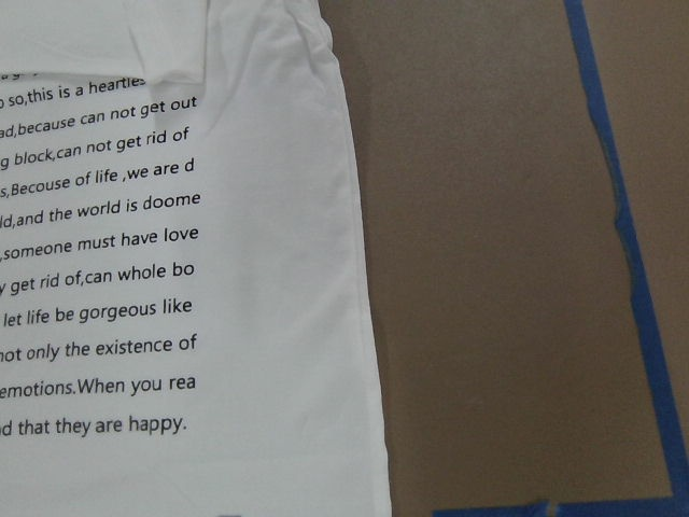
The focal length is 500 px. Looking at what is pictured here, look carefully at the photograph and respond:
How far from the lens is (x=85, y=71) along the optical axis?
0.346m

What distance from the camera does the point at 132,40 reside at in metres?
0.344

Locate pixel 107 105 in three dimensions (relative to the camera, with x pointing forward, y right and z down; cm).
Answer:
(33.8, -16.2, -10.3)

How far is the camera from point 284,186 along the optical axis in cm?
30.1

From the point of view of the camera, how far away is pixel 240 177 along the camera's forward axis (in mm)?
308

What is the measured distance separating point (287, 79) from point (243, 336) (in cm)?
16.2

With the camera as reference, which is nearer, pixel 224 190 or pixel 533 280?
pixel 533 280

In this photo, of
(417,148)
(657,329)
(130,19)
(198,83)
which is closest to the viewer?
(657,329)

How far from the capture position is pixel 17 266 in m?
0.325

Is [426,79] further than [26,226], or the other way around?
[26,226]

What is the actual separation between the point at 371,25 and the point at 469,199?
131 millimetres

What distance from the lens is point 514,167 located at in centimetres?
27.9

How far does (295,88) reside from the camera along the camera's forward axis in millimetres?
312

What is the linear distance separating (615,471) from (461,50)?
0.800 feet

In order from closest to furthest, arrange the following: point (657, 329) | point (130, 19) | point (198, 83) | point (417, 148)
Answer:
point (657, 329) → point (417, 148) → point (198, 83) → point (130, 19)

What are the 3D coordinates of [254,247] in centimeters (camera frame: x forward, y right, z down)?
(29.7, -5.4, -0.6)

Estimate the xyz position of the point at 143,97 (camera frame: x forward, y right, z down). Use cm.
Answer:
(33.3, -13.5, -10.7)

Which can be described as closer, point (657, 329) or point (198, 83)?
point (657, 329)

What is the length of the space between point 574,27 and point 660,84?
5.8 centimetres

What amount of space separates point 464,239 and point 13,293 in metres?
0.286

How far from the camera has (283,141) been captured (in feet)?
1.006

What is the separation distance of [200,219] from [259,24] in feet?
0.444

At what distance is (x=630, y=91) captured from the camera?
0.277 metres
